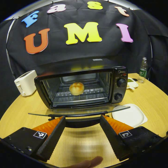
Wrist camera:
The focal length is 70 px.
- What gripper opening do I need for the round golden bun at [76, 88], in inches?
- around 2.5 inches
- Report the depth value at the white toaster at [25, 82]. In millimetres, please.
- around 387 millimetres
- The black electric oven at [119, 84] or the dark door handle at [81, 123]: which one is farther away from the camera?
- the black electric oven
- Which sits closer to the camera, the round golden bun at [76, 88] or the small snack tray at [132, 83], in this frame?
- the round golden bun
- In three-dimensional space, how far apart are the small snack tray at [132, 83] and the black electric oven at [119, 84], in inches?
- around 10.6 inches
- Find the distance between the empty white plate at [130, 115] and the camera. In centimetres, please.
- around 22.9 centimetres
